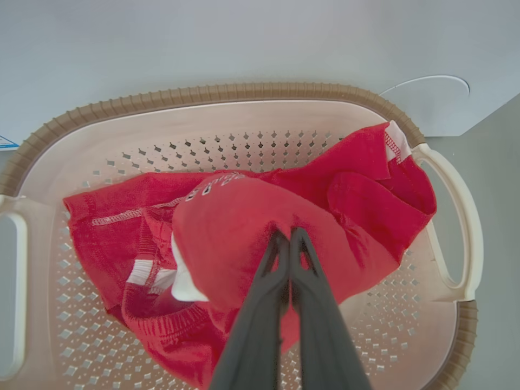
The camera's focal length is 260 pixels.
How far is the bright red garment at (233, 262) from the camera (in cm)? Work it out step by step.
Actual size: about 26.2 cm
Edge pixels: (104, 302), (434, 201)
Apparent size = sqrt((434 - 104)^2 + (302 - 201)^2) = 345 px
Depth = focal length * actual size / apparent size = 260 * 26.2 / 345 = 19.7 cm
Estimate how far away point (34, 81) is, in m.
0.171
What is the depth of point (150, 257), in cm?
20.2
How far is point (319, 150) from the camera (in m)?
0.255
